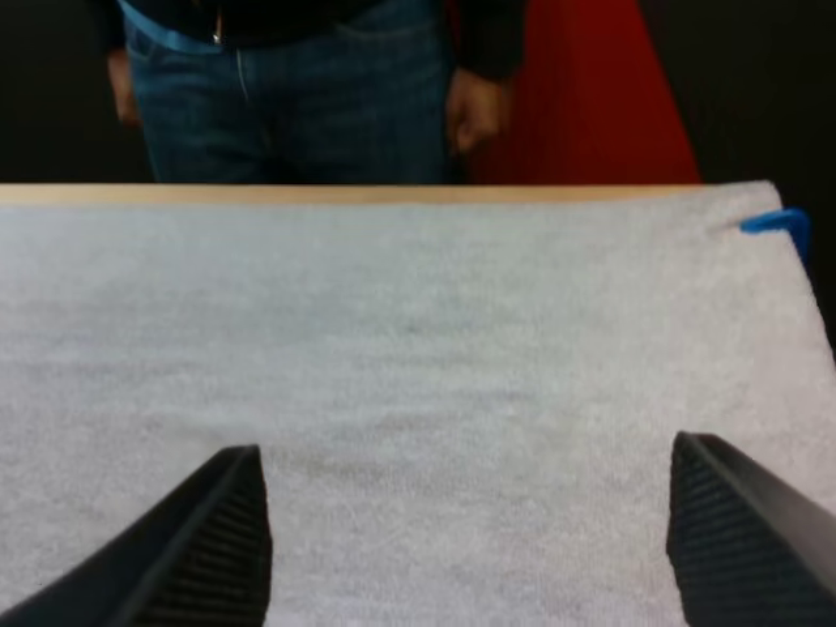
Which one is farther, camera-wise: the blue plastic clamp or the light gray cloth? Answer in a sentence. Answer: Out of the blue plastic clamp and the light gray cloth, the one further from the camera is the blue plastic clamp.
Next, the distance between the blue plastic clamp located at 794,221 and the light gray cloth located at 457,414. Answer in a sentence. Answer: The direct distance between the blue plastic clamp located at 794,221 and the light gray cloth located at 457,414 works out to 34.1 cm.
